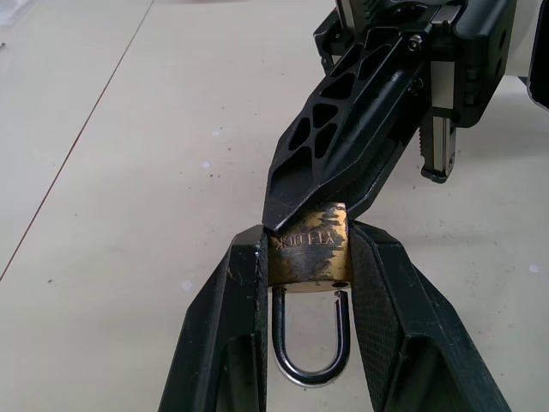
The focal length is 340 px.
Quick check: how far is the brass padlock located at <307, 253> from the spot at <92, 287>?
128 mm
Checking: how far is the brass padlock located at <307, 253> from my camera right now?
92 mm
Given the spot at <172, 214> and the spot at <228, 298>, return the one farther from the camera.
the spot at <172, 214>
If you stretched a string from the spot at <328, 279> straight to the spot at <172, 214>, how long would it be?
130 mm
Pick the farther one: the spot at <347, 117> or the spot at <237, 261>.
the spot at <347, 117>
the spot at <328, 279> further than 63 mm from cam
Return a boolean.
true
